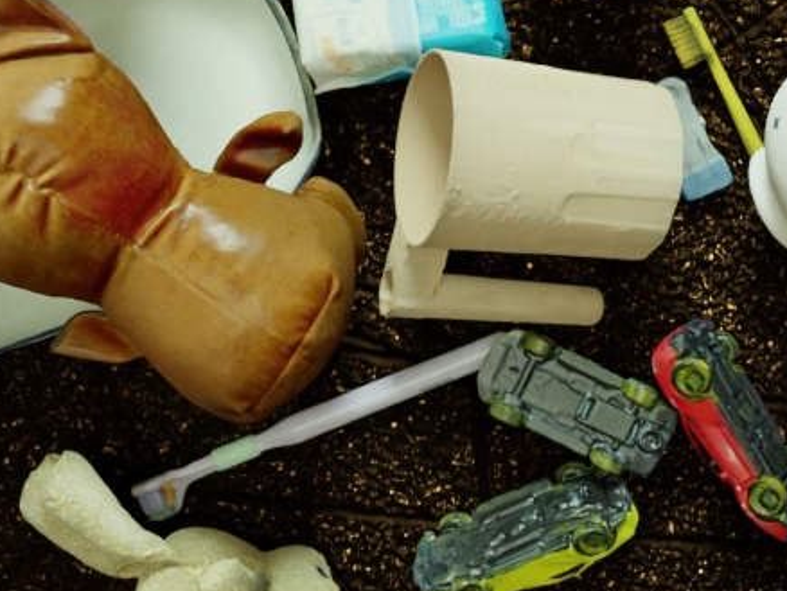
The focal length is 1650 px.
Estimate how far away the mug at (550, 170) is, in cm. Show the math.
Edge pixels: (393, 187), (682, 187)
Actual size parallel to the image plane ≈ 12.5 cm
Apparent size = 682 - 393 = 289 px
Depth = focal length · actual size / apparent size = 1650 · 12.5 / 289 = 71.4 cm
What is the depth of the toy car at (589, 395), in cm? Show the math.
Edge pixels: (483, 358), (666, 448)
Actual size parallel to the image plane ≈ 9.2 cm
Apparent size = √((666 - 483)² + (448 - 358)²) = 204 px
Depth = focal length · actual size / apparent size = 1650 · 9.2 / 204 = 74.4 cm
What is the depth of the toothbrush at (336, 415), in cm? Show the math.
Edge pixels: (135, 500), (501, 337)
Actual size parallel to the image plane ≈ 18.5 cm
Apparent size = √((501 - 135)² + (500 - 337)²) = 401 px
Depth = focal length · actual size / apparent size = 1650 · 18.5 / 401 = 76.1 cm
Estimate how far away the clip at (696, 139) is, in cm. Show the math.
Edge pixels: (674, 76), (701, 199)
Actual size parallel to the image plane ≈ 5.7 cm
Apparent size = √((701 - 674)² + (199 - 76)²) = 126 px
Depth = focal length · actual size / apparent size = 1650 · 5.7 / 126 = 74.6 cm
